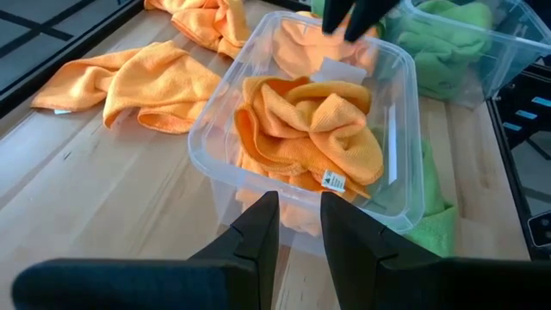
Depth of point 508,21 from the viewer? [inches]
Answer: 21.5
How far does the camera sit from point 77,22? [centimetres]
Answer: 183.1
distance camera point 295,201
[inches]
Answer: 8.0
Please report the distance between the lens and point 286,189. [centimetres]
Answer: 20.4
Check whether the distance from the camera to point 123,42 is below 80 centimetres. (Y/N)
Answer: Y
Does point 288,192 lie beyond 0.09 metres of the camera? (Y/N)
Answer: Y
